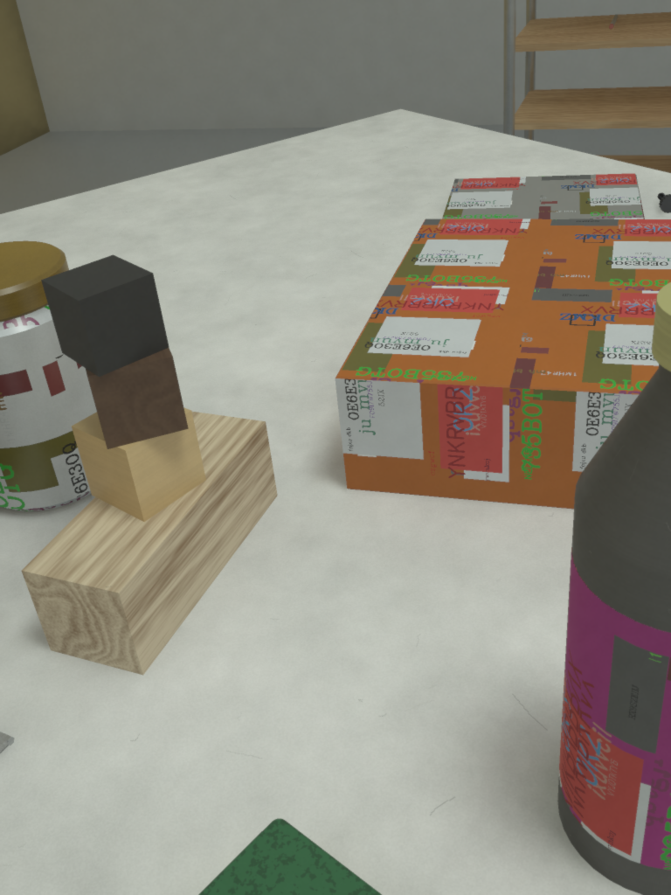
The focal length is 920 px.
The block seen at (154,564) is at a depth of 371 millimetres.
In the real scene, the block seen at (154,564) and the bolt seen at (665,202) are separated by 564 millimetres, point to point.
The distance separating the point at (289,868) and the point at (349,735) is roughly 73 millimetres.
